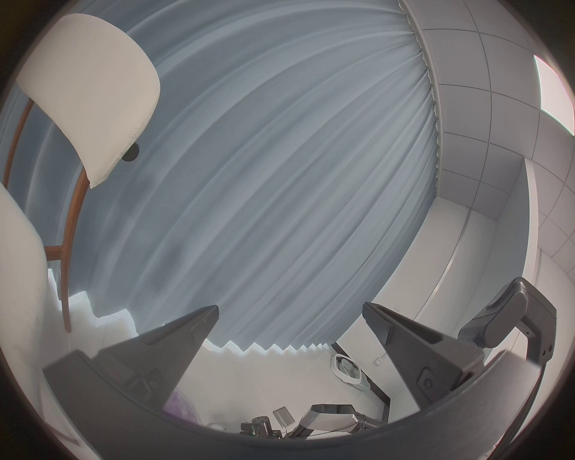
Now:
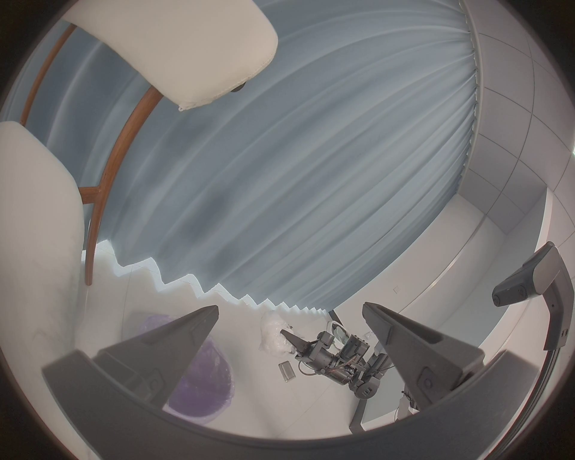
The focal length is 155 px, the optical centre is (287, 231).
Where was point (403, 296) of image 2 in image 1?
[406, 312]
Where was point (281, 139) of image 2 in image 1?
[226, 184]
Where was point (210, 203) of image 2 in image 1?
[168, 255]
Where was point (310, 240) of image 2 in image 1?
[283, 278]
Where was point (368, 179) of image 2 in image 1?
[331, 206]
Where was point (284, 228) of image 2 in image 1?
[248, 271]
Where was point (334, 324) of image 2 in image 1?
[339, 357]
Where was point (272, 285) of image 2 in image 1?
[255, 329]
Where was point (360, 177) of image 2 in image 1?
[322, 205]
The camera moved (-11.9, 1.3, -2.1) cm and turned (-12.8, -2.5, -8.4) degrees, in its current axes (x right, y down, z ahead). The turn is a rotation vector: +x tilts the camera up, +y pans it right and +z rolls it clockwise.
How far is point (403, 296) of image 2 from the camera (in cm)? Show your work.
Same point in image 1: (406, 312)
Lens distortion: too large to triangulate
Depth ≈ 161.9 cm
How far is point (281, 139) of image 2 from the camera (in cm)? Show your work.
Same point in image 1: (226, 184)
Lens distortion: too large to triangulate
Depth ≈ 42.4 cm
